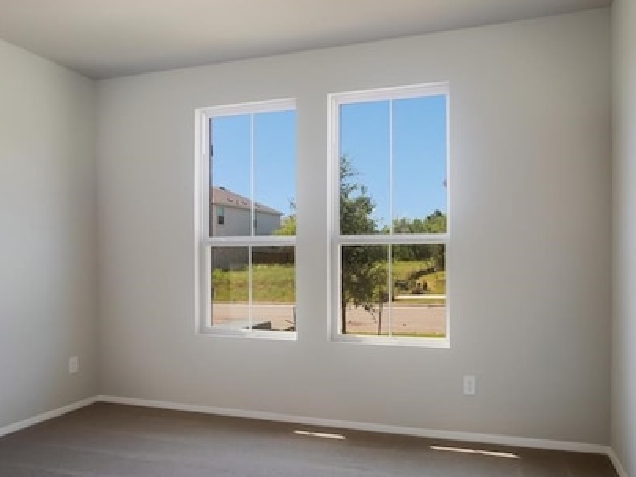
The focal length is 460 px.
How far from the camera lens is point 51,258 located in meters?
3.95

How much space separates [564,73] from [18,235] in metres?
4.08

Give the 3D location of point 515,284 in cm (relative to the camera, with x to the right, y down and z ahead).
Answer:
(133, 31, 296)

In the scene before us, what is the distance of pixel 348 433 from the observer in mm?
3259

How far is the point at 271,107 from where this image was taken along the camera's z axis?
12.5ft

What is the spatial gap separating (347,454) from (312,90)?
262 cm

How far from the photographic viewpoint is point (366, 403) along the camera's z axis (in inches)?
131

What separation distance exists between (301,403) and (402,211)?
1658mm

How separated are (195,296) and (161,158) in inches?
48.1

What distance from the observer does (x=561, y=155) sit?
288cm

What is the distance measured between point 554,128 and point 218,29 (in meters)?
2.38

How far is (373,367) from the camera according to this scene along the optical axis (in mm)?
3310

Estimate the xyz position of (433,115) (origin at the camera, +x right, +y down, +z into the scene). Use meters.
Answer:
(0.86, -0.90, 3.32)

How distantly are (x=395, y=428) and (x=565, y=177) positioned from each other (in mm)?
2096

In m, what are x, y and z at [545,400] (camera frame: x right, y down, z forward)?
(1.50, 1.07, 2.87)

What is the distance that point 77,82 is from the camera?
13.9 ft

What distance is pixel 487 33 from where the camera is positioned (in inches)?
121

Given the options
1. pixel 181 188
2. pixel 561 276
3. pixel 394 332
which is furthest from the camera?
pixel 181 188

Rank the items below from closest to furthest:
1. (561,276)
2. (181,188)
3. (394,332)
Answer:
(561,276)
(394,332)
(181,188)

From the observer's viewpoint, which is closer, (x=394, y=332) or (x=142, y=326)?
(x=394, y=332)

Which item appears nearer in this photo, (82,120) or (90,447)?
(90,447)

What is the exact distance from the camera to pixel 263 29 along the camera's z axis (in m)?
3.25

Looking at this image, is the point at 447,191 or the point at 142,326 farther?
the point at 142,326
